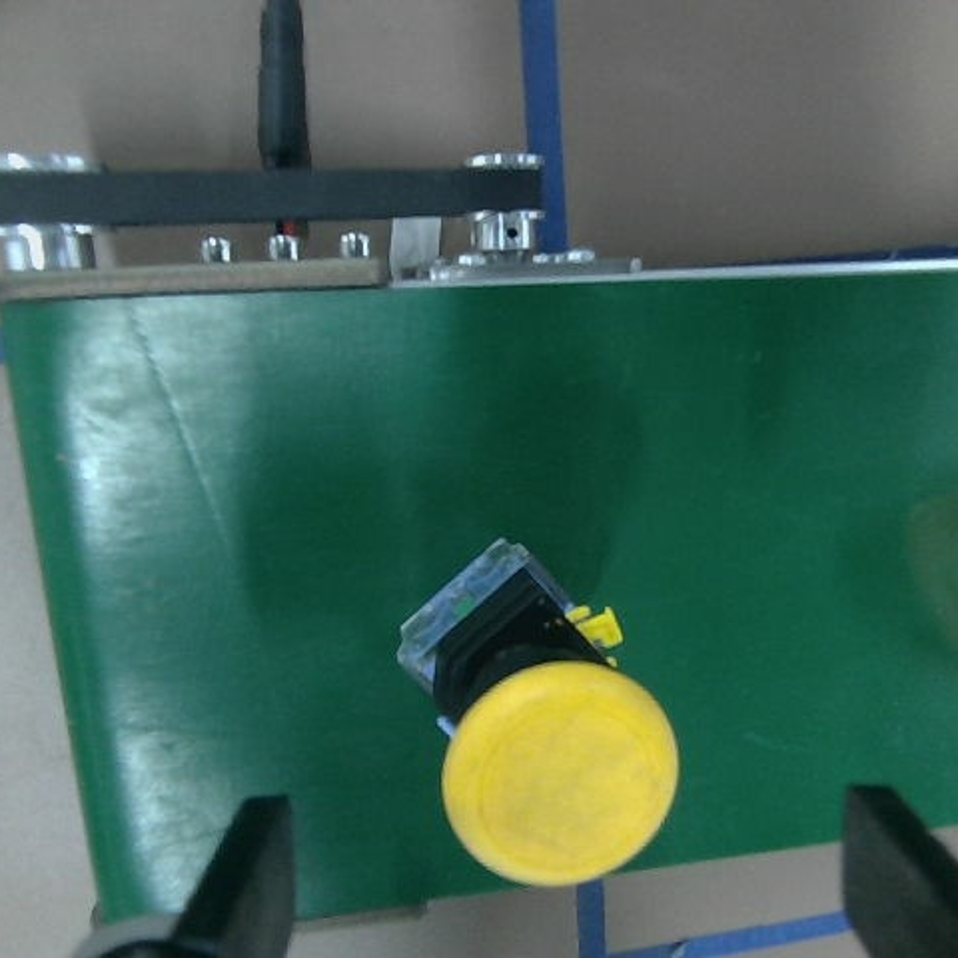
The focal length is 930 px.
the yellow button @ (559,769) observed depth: 16.0 cm
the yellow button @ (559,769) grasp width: 4.1 cm
